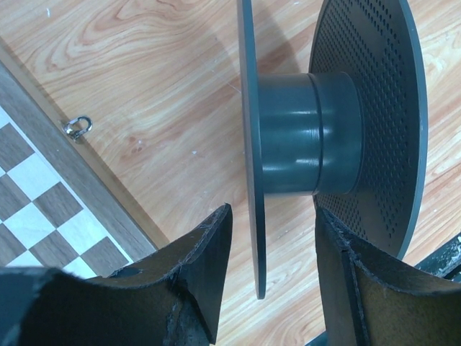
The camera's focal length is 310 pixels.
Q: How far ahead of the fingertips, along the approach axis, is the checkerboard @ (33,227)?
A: 0.052 metres
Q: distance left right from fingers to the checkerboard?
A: 0.209 metres left
